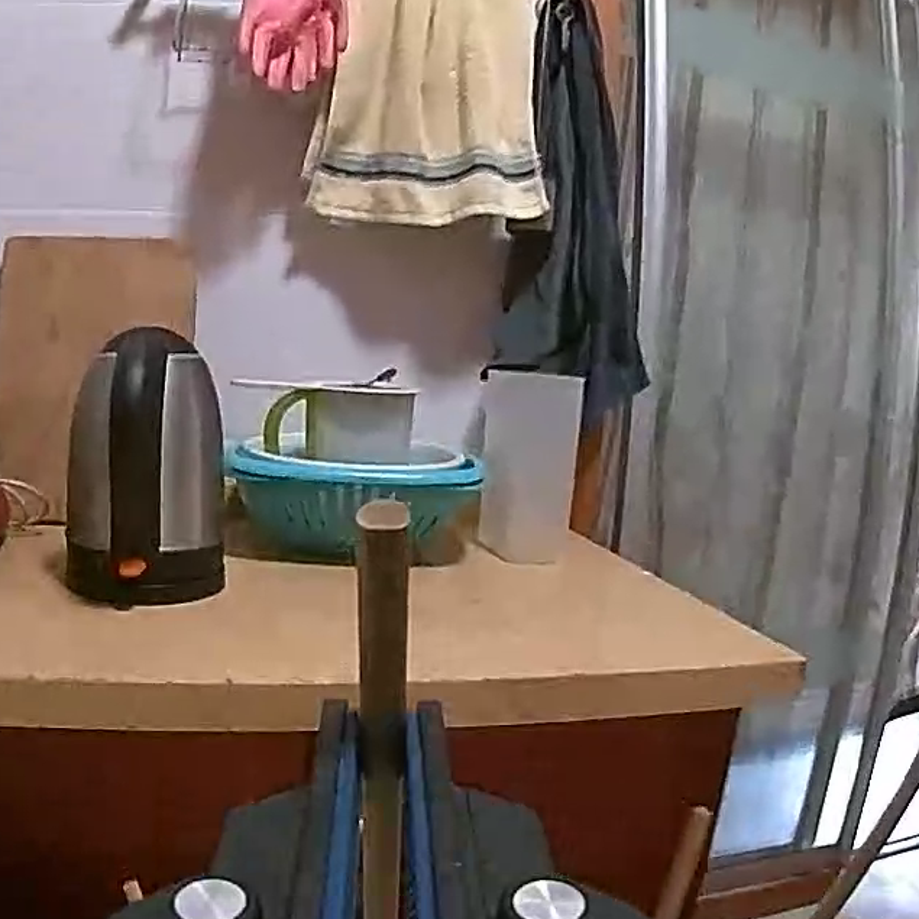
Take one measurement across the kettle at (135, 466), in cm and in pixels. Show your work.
Real size ≈ 13.5 cm
Edge pixels: (68, 466), (220, 466)
Apparent size = 220 - 68 = 152 px
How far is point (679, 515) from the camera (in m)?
1.598
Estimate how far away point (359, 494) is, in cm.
88.3
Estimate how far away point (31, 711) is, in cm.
57.0
